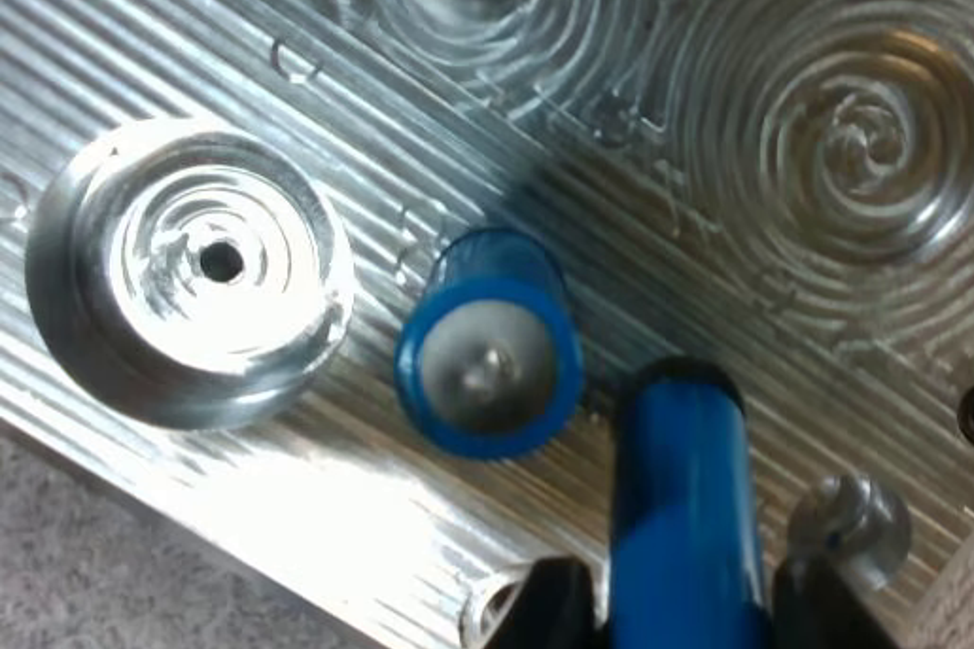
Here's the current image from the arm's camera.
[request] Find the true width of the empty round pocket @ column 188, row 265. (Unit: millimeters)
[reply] 40 millimeters
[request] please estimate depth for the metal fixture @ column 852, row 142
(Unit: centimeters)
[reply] 15.5 centimeters
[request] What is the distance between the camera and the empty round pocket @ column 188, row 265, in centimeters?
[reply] 15.0 centimeters
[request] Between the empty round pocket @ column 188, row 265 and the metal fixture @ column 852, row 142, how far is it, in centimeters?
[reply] 8.9 centimeters
